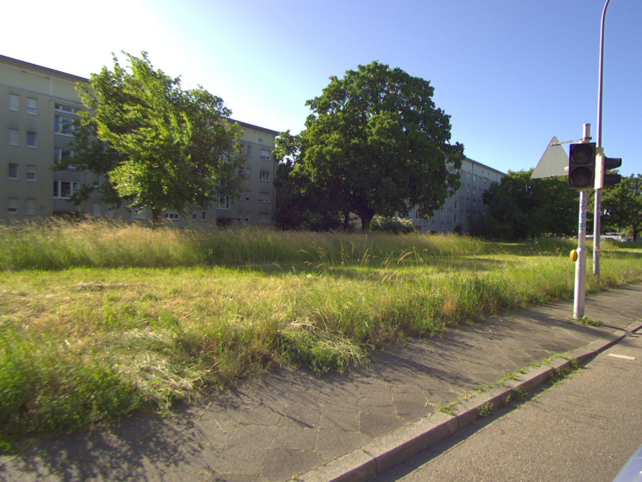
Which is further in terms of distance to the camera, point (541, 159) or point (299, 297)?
point (541, 159)

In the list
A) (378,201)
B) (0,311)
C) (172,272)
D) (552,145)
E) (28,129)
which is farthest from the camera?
(28,129)

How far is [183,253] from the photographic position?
39.6 ft

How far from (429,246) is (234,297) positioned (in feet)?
49.2

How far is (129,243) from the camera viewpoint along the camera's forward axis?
37.4ft

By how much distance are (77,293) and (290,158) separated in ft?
111

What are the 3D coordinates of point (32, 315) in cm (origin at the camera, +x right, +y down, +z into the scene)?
(-355, 88, 516)

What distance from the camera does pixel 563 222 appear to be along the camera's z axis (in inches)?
2987

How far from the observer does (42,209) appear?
3507cm

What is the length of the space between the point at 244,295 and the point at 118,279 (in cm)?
254

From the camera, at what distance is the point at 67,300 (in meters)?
5.89

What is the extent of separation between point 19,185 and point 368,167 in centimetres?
2805

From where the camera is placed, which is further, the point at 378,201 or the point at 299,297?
the point at 378,201

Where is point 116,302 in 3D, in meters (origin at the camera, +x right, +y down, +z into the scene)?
(-2.93, 0.84, 6.00)

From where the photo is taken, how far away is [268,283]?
26.6 feet

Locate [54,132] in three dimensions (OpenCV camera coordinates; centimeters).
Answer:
(-2267, -885, 3544)

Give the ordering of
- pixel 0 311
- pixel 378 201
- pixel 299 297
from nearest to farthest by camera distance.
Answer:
pixel 0 311, pixel 299 297, pixel 378 201

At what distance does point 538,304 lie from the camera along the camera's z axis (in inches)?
331

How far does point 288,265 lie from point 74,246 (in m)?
5.56

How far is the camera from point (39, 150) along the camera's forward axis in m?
34.7

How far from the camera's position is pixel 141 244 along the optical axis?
11548 millimetres

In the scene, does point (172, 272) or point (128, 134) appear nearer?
point (172, 272)

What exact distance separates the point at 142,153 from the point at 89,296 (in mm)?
9795
